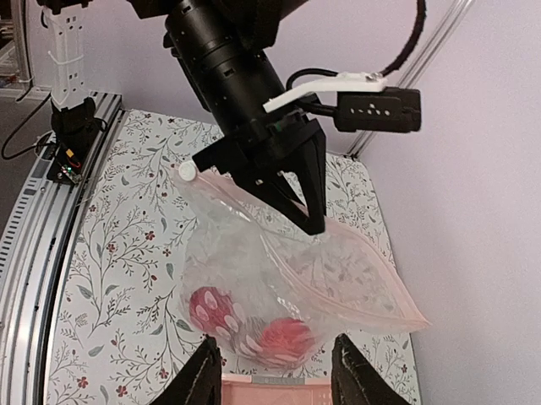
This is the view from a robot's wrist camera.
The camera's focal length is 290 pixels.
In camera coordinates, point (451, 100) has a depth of 56.2 cm.
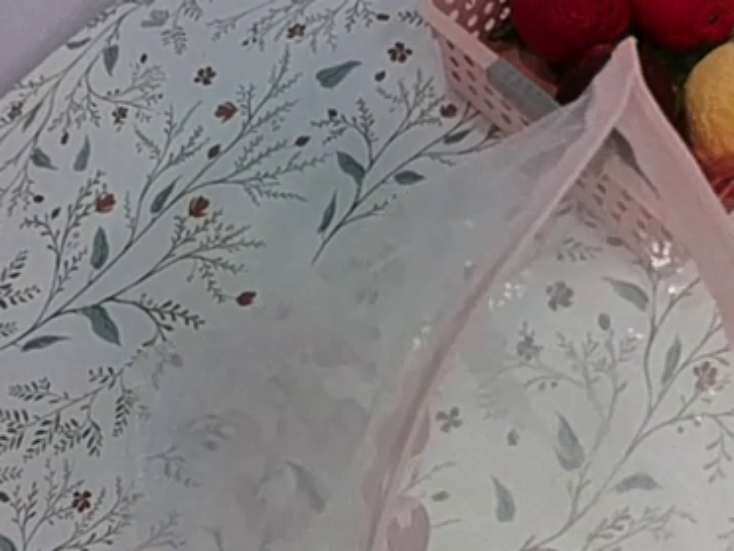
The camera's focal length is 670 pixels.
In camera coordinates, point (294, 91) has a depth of 45.0 cm.
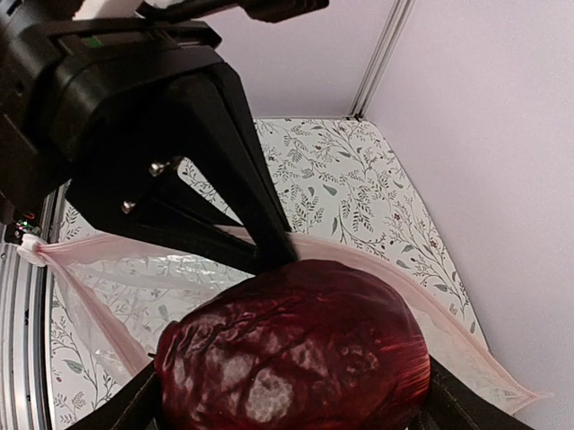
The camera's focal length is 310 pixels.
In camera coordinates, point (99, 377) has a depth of 30.9 cm.
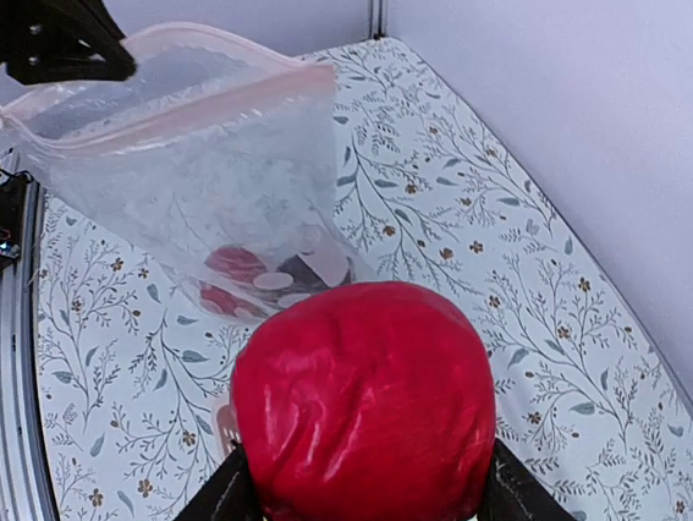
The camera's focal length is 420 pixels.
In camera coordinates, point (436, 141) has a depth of 58.7 cm.
